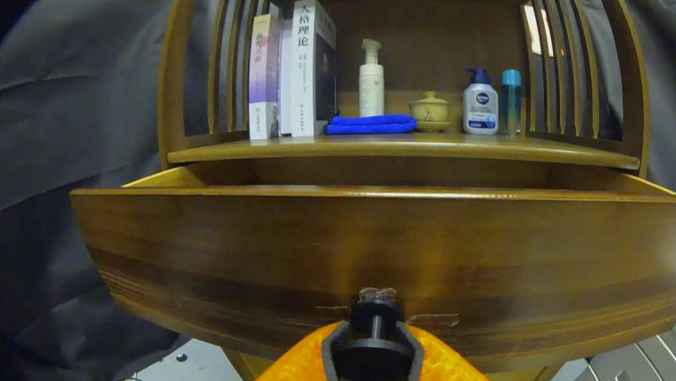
Could you figure out which of the wooden drawer @ (400,255) and the spot at (192,287) is farther away?
the spot at (192,287)
Could you figure out which of the spot at (353,232) and the spot at (399,8) is farther away?
the spot at (399,8)
Could you figure out which of the spot at (468,281) and the spot at (233,131) is farther away?
the spot at (233,131)
how far away is the spot at (474,327) from the camera in this shot
[cm]
13.8cm.
Can you tell how far the spot at (321,204) is from the camera? [cm]
It's about 13.7cm away.
how far apart the wooden drawer @ (400,255) and the spot at (192,287)
[cm]
Just about 13.9cm.
